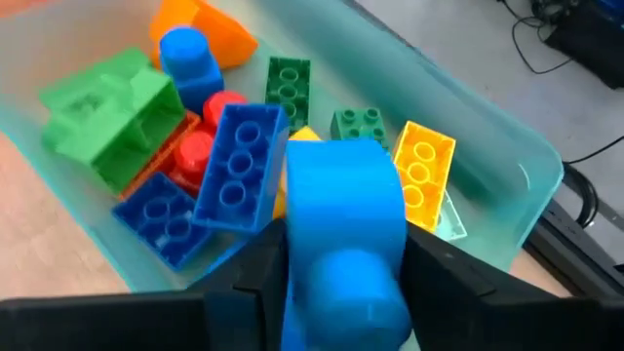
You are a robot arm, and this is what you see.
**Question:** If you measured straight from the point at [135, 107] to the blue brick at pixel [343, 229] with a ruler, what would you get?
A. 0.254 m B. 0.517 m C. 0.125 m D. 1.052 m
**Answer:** C. 0.125 m

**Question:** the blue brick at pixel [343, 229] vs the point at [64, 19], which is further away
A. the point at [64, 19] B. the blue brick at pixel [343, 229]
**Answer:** A. the point at [64, 19]

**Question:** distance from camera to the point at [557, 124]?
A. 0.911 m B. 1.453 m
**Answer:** B. 1.453 m

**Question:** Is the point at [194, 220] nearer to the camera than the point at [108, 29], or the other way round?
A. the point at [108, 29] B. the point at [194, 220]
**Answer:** B. the point at [194, 220]

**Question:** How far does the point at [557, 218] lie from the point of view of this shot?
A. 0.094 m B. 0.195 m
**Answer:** B. 0.195 m

